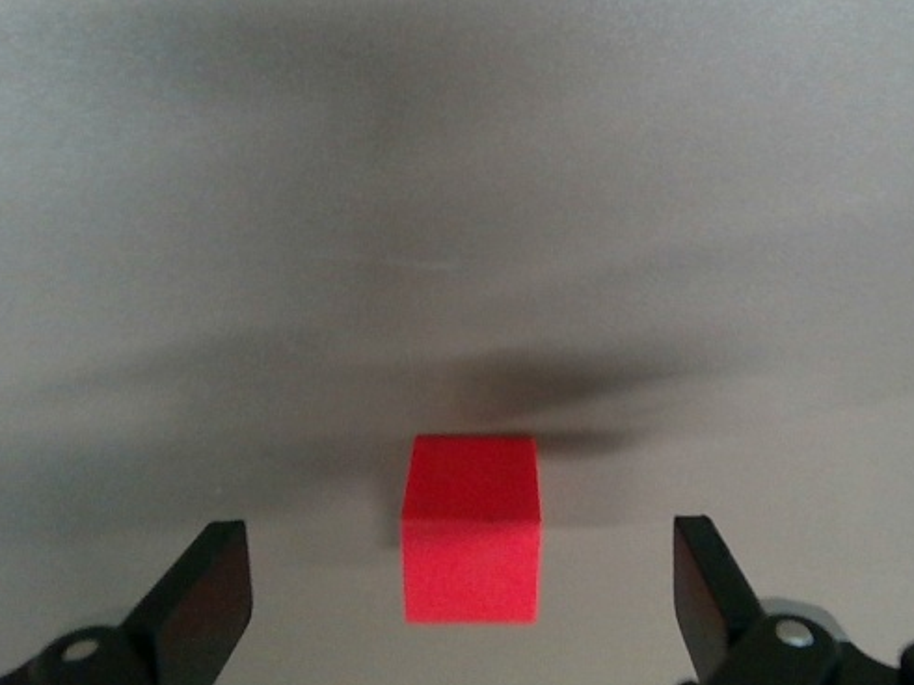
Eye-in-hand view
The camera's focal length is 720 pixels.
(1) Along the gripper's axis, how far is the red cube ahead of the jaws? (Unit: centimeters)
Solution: 1.3 centimeters
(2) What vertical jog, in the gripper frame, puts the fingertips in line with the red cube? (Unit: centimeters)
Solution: 1.2 centimeters down
